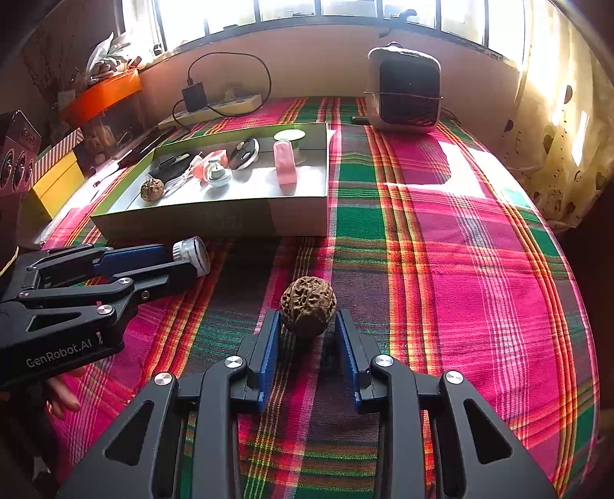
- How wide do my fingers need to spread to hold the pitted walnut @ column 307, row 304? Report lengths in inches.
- Around 1.1 inches
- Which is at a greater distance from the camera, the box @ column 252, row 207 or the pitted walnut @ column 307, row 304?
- The box
